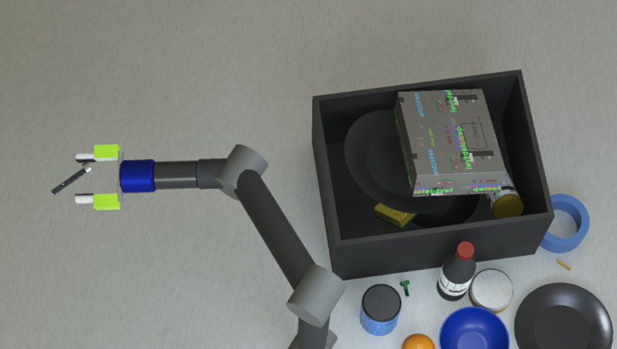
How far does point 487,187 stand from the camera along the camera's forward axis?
2310 millimetres

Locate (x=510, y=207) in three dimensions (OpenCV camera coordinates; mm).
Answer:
(382, 63, 2413)

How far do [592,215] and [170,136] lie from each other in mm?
865

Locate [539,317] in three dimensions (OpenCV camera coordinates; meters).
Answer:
(0.446, 0.276, 2.463)

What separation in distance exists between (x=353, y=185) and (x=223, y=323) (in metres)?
0.382

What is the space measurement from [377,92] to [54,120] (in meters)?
0.688

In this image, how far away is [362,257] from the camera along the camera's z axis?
236.9cm

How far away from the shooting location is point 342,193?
255.7cm

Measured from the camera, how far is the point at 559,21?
2706 millimetres

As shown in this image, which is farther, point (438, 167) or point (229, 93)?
point (229, 93)

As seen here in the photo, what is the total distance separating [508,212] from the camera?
7.941ft

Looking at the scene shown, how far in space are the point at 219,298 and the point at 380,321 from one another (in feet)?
1.088

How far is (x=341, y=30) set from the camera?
2.696 metres

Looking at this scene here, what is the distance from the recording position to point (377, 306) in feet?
7.744

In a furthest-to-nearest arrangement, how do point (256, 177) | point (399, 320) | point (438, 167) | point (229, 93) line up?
point (229, 93)
point (399, 320)
point (438, 167)
point (256, 177)

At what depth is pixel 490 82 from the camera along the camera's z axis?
7.975 ft

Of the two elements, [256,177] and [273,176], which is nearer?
[256,177]
